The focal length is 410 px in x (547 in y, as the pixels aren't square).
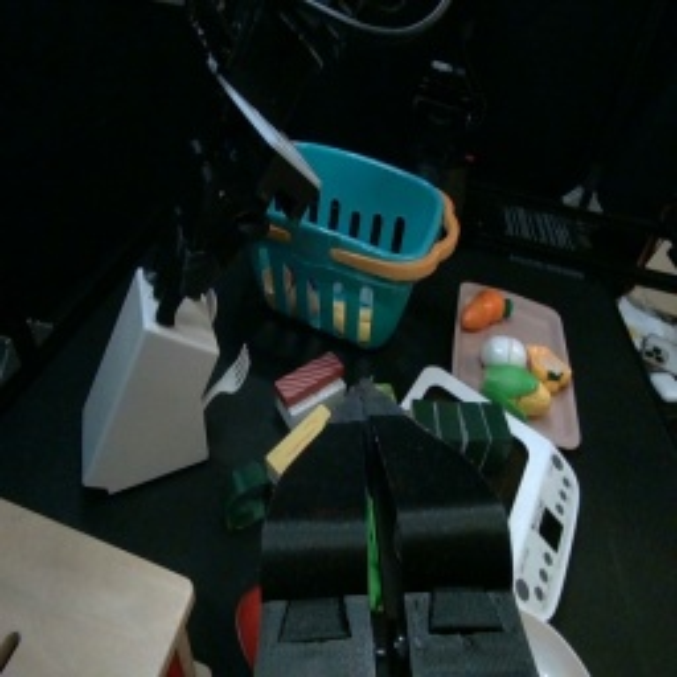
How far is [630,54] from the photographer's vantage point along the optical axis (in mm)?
740

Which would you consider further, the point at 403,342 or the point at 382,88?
the point at 382,88

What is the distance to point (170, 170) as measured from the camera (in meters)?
0.682

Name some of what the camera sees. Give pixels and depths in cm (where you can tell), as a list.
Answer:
- cleaver (265, 125)
- white knife block (149, 384): 32.9 cm
- teal basket (368, 226): 57.3 cm

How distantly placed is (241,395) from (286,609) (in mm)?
391

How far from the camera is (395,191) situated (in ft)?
1.789

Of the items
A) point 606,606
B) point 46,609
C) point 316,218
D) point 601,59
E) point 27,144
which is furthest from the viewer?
point 601,59

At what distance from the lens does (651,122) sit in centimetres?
78.5

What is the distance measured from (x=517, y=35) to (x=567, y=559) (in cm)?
69.9

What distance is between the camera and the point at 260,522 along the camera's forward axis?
0.252ft

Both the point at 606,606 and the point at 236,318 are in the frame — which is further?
the point at 236,318

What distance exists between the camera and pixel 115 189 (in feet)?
1.844

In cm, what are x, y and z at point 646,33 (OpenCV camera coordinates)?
(55.1, -40.5, 71.6)

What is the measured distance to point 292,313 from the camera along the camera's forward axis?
51.7cm

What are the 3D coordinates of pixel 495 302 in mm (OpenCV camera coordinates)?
(226, -40, 565)

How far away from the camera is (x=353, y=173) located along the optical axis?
1.827ft

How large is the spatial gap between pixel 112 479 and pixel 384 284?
0.286 metres

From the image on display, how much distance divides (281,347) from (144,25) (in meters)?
0.397
